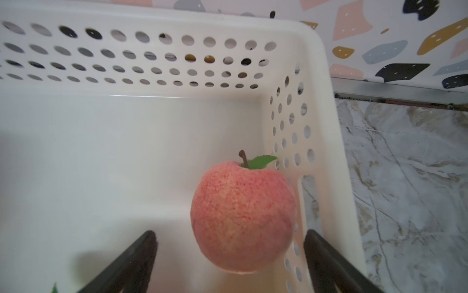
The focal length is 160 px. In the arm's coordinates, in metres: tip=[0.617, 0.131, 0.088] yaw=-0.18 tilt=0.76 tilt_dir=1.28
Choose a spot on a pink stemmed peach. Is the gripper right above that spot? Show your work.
Pink stemmed peach: pixel (242, 215)
Spot straight below the gripper: (231, 239)
Gap right in the image ~ 0.005 m
Gap up in the image ~ 0.013 m
Image right, in the arm's axes = (cos(yaw), sin(yaw)) = (cos(-0.18), sin(-0.18)) = (0.984, -0.179)
Image up, in the arm's axes = (-sin(yaw), cos(yaw)) = (0.179, 0.984)
Move = gap right * image right + gap up * image up = 0.005 * (0.984, -0.179) + 0.013 * (0.179, 0.984) = (0.007, 0.012) m
Goal = tip + move = (0.617, 0.131) + (0.007, 0.012) = (0.624, 0.143) m
Distance to move = sqrt(0.007**2 + 0.012**2) = 0.014 m
Lined up (within 0.02 m)? 0.014 < 0.02, so yes
